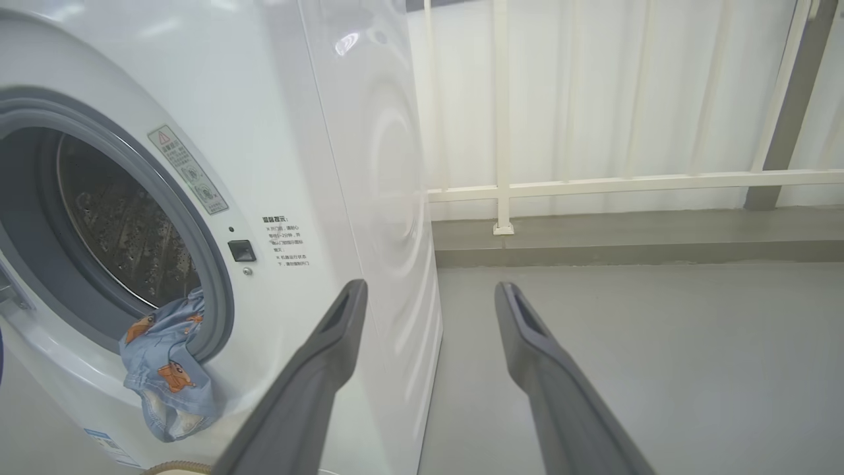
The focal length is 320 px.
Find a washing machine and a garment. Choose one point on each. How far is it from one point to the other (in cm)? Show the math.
Washing machine: at (212, 157), depth ≈ 24.3 cm
Garment: at (168, 380), depth ≈ 39.5 cm
Gap across the image ≈ 27.6 cm
Depth gap = 39.5 - 24.3 = 15.2 cm
Straight-line distance = √(gap across the image² + depth gap²) = √(27.6² + 15.2²) = 31.5 cm
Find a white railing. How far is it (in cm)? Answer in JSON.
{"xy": [505, 190], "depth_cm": 114.4}
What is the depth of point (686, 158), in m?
1.013
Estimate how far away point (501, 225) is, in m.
1.213
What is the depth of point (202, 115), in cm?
23.0
